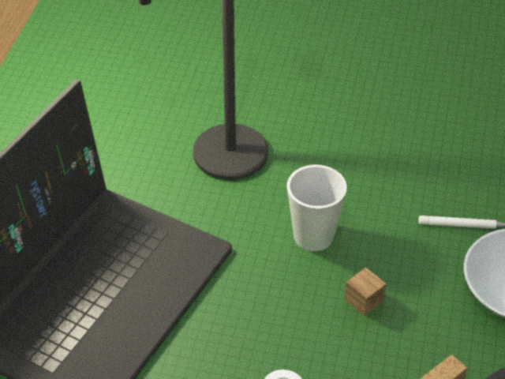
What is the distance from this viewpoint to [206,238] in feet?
4.961

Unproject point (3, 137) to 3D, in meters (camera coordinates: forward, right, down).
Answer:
(1.666, -0.375, -0.078)

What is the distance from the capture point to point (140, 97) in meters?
1.729

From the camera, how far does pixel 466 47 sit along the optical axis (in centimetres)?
181.4

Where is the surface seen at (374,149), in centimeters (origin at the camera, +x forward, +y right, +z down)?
(164.9, 18.2, -5.9)

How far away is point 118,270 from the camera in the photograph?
4.830 ft

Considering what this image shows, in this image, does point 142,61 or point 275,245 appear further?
point 142,61

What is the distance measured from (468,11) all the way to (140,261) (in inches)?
30.14

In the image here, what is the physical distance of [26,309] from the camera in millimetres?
1427

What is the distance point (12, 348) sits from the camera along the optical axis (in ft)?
4.545

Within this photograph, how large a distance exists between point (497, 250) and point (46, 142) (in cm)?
61.5

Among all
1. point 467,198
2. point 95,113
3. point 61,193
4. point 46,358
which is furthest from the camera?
point 95,113

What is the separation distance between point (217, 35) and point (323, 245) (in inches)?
19.31

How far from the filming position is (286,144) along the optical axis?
5.437 feet

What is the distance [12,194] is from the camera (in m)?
1.385

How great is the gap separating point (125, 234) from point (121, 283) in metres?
0.087
